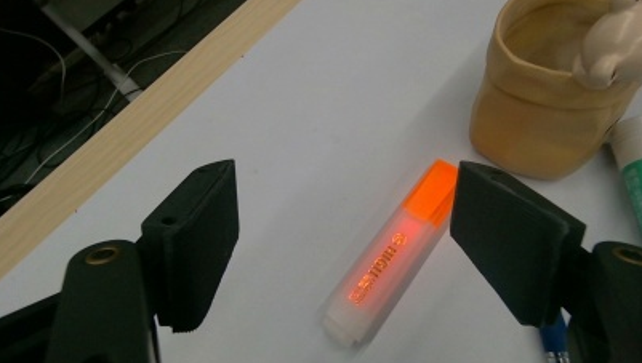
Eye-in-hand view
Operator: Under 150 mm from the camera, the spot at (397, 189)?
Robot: No.
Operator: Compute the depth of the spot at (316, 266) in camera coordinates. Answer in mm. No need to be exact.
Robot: I'd say 213 mm.
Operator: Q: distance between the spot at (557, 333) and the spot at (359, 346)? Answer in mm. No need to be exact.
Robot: Around 95 mm.
